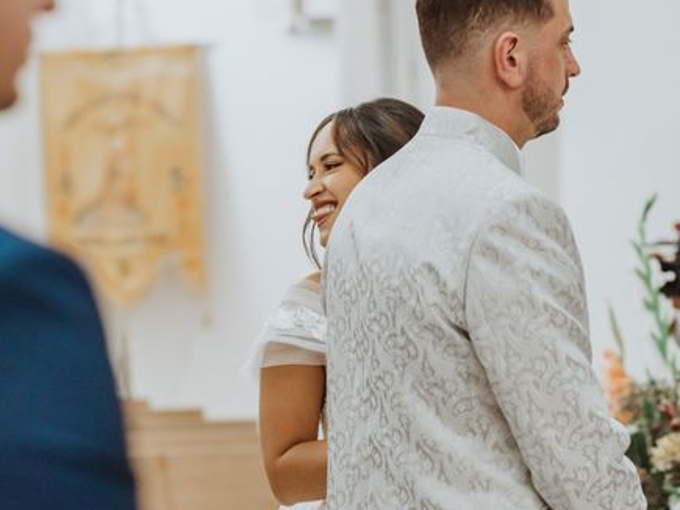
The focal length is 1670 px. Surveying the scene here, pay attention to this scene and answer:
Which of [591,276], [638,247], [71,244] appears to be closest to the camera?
[638,247]

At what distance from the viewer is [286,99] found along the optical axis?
10.5m

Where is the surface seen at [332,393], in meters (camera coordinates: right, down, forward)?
(-0.01, 0.20, 2.44)

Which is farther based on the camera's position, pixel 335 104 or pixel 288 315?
pixel 335 104

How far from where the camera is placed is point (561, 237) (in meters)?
2.23

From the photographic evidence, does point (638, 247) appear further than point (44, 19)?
No

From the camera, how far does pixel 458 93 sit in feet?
7.92

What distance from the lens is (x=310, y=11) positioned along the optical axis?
1013cm

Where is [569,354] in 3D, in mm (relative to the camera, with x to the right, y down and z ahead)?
(300, 130, 2182)

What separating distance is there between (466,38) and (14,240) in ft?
4.92

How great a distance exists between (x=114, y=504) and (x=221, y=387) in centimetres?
975

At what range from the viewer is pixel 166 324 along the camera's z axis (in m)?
10.6

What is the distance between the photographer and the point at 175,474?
8.14 meters

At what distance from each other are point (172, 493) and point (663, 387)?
15.4ft

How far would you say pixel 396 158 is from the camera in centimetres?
246

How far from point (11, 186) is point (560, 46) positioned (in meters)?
8.57

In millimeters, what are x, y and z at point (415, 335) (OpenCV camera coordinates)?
(101, 108, 2240)

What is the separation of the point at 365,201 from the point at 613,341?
353 centimetres

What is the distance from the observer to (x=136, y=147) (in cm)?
1020

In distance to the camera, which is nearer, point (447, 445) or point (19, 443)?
point (19, 443)

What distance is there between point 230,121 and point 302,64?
0.58 m

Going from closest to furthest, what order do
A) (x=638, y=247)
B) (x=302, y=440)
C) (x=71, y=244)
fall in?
(x=302, y=440), (x=638, y=247), (x=71, y=244)

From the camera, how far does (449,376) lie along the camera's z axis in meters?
2.22
